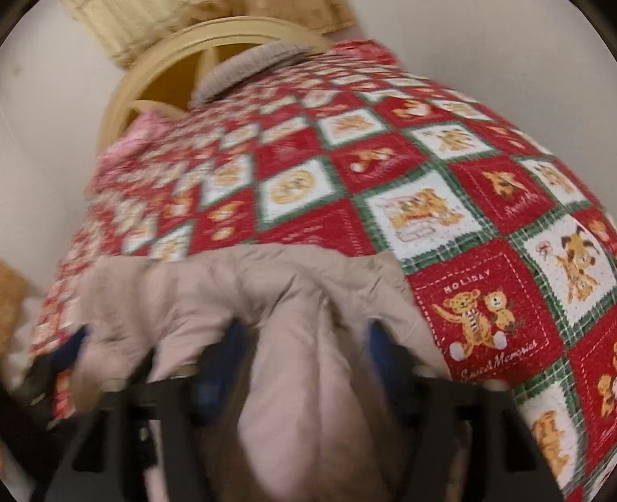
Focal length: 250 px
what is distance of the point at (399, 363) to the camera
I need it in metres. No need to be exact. 0.08 metres
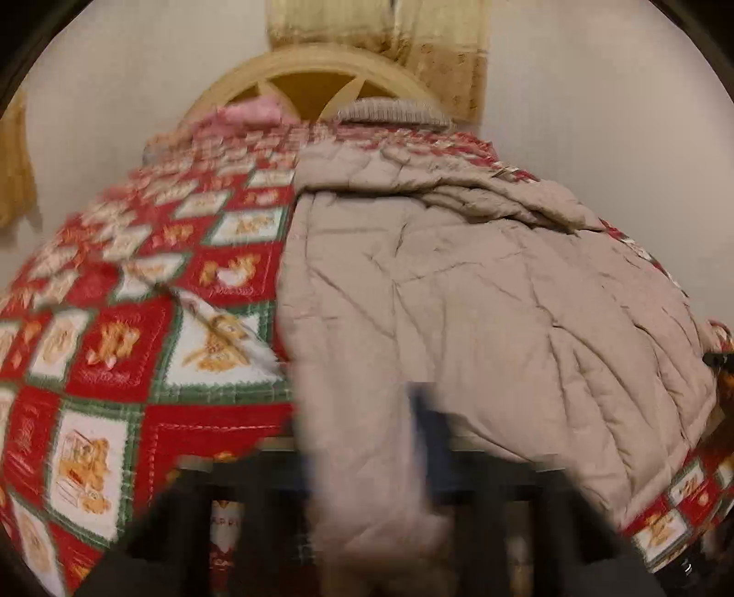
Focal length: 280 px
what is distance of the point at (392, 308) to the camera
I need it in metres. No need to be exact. 0.16 metres
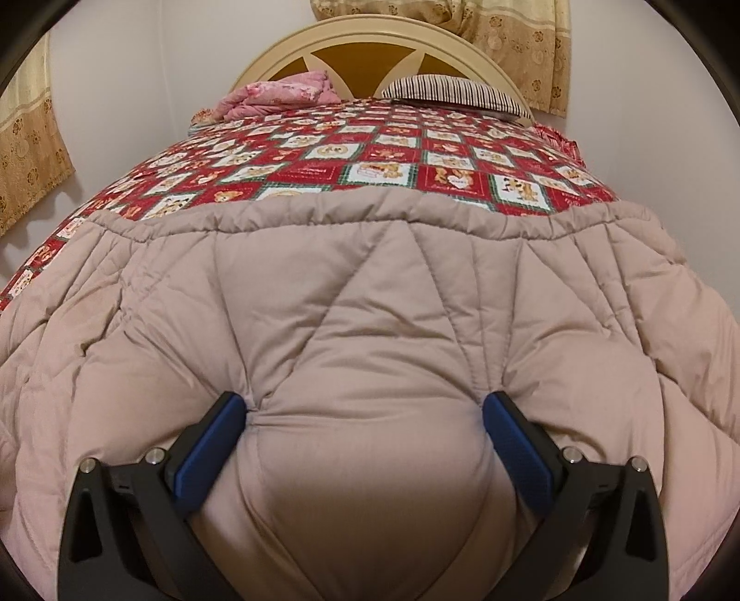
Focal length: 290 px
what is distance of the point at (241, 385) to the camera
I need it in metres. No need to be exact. 0.12 metres
